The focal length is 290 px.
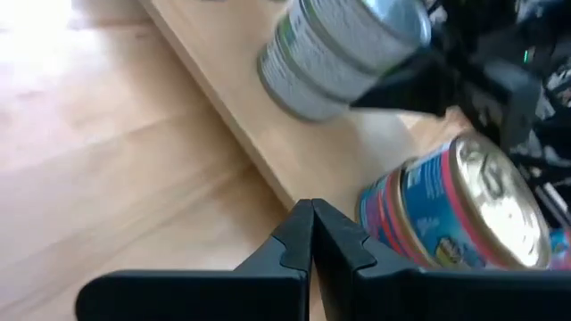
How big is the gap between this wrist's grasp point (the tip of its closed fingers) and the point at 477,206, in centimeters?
10.6

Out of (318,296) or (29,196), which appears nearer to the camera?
(29,196)

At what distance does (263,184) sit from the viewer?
240 mm

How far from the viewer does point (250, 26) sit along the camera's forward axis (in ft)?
0.833

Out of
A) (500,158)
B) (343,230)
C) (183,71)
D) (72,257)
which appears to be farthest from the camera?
(183,71)

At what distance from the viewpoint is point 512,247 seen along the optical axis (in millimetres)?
155

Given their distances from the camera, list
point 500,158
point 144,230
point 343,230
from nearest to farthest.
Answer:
point 343,230 < point 144,230 < point 500,158

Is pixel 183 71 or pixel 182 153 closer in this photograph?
pixel 182 153

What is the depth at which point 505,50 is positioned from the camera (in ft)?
0.678

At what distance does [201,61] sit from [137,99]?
5.6 cm

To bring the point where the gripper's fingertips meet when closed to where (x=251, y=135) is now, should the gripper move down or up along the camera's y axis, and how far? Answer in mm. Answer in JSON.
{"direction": "up", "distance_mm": 38}

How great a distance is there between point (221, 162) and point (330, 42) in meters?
0.118

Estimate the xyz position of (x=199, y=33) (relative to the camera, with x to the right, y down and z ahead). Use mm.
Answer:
(-66, -97, 215)

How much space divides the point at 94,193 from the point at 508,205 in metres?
0.250

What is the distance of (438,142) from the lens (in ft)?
1.505

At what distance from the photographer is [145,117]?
209mm

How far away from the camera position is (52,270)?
145 mm

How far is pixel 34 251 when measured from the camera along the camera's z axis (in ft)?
0.474

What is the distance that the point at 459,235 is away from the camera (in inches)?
6.41

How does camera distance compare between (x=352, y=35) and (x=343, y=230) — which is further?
(x=352, y=35)

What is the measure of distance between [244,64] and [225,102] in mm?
45

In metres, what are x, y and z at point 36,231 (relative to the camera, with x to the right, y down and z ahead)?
(-0.131, 0.036, 0.149)

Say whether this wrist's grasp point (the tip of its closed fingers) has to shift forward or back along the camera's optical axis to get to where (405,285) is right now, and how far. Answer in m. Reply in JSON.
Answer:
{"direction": "back", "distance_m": 0.070}

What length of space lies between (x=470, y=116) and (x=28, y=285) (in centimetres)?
28.7

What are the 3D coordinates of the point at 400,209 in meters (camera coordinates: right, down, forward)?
(0.075, 0.031, 0.192)

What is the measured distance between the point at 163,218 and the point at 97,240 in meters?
0.037

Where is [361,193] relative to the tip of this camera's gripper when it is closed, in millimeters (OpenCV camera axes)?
(52, 7, 133)
